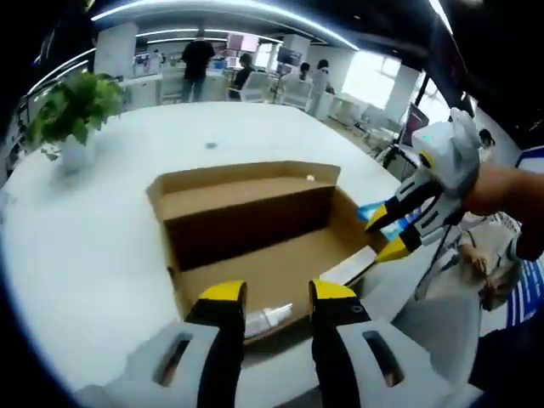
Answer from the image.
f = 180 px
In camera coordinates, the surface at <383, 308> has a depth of 24 centimeters.
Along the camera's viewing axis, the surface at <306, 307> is 23 centimeters out.
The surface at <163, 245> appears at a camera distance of 16 centimeters.
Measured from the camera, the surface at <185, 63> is 168 centimeters away.
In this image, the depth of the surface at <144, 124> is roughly 53 centimeters.
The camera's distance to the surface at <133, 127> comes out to 51 centimeters.
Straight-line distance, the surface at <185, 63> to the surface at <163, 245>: 276 centimeters.
